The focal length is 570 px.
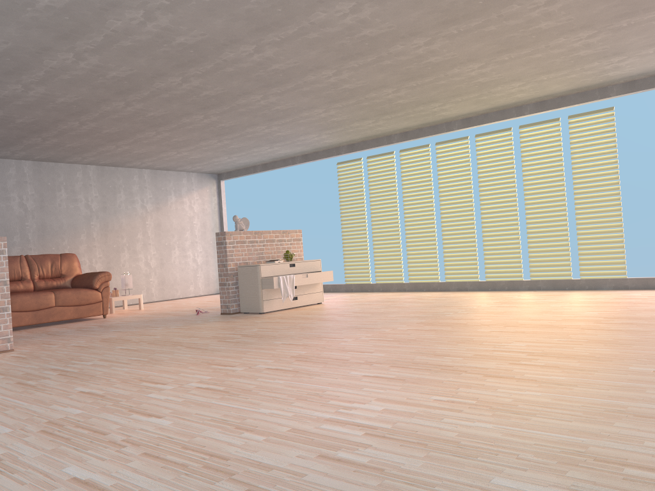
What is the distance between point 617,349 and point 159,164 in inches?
333

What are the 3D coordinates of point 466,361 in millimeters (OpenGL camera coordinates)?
(826, -690, -3369)

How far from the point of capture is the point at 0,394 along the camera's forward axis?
3.36 metres

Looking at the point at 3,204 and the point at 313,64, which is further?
the point at 3,204

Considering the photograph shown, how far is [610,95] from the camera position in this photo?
6857 millimetres

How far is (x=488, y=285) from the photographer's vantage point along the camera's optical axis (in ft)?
26.2

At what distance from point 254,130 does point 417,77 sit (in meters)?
2.75

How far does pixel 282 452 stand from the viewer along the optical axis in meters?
2.03

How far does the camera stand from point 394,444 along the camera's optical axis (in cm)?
204

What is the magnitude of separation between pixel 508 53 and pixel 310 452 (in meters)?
4.60

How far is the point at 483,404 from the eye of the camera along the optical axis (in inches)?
96.9

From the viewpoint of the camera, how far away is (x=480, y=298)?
22.8ft

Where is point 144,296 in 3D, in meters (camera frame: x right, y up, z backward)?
(-3.33, -0.94, -10.31)

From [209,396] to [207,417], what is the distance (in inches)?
16.2

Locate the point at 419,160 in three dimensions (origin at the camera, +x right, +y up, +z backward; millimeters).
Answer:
(1401, 1303, -8658)

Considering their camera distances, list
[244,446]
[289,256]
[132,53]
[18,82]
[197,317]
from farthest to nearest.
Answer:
1. [289,256]
2. [197,317]
3. [18,82]
4. [132,53]
5. [244,446]

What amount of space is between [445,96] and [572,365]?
447cm

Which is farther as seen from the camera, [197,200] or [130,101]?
[197,200]

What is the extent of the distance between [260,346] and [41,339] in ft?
9.65

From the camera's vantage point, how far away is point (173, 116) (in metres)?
6.86

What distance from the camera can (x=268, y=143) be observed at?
890 cm

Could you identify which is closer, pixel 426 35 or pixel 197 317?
pixel 426 35

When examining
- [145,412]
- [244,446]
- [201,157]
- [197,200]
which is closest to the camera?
[244,446]
